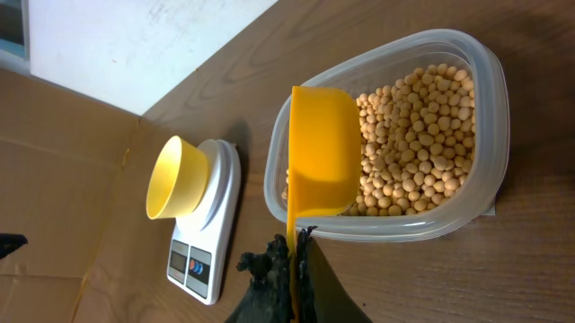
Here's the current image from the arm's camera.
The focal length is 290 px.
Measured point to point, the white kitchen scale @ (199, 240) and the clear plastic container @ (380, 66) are thirty-two centimetres apart.
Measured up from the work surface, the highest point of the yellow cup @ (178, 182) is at nine centimetres.
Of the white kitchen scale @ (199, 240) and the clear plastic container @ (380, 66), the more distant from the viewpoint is the white kitchen scale.
